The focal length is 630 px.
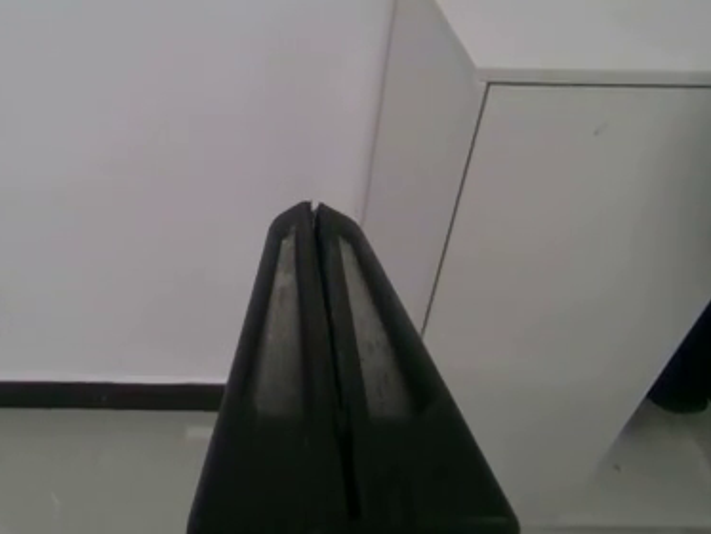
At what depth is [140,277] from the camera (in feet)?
3.078

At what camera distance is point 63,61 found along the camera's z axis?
27.45 inches

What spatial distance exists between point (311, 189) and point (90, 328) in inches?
18.11

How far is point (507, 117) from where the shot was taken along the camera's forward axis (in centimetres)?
46.1

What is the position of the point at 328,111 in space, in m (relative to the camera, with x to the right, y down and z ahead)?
(-0.036, -0.196, 0.787)

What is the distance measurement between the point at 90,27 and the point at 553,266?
0.558m

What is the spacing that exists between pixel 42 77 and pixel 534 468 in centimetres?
78.7

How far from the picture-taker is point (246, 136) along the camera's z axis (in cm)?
79.6

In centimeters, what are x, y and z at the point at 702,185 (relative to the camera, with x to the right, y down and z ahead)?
(27.2, -6.5, 53.8)

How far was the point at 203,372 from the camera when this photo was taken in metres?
1.107

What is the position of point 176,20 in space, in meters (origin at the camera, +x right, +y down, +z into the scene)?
(-0.205, -0.283, 0.686)

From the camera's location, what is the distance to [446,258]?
0.545m

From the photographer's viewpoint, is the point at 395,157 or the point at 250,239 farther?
the point at 250,239

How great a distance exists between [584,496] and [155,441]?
71.4 centimetres

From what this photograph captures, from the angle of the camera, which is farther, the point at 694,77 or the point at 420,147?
the point at 420,147

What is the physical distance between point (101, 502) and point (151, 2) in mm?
816

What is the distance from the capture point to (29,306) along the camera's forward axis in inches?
37.48

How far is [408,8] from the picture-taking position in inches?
24.64

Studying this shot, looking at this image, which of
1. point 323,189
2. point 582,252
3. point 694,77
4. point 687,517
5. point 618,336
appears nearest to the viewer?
point 694,77

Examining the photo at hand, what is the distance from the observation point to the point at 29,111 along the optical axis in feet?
2.397

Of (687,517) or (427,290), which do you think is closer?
(427,290)

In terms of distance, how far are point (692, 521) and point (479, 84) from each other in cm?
86.2

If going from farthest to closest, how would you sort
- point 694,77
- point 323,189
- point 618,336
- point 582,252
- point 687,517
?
point 687,517 > point 323,189 > point 618,336 > point 582,252 > point 694,77
